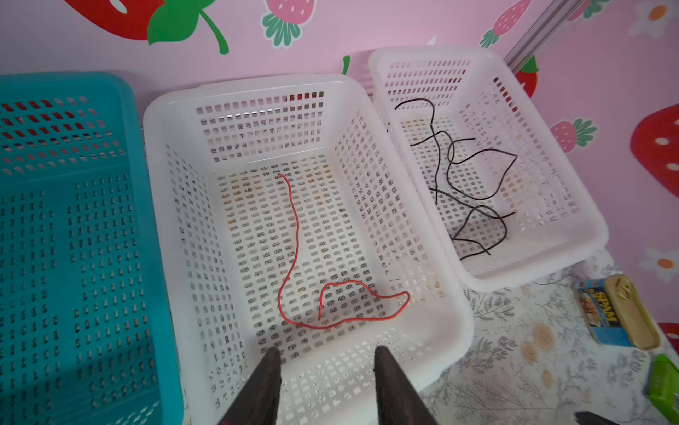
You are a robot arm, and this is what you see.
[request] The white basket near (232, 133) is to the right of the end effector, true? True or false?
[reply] false
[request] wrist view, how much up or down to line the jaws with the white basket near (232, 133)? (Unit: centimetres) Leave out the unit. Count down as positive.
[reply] -4.5
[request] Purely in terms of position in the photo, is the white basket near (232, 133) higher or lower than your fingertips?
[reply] higher
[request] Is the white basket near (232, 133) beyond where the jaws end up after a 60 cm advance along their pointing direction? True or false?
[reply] false
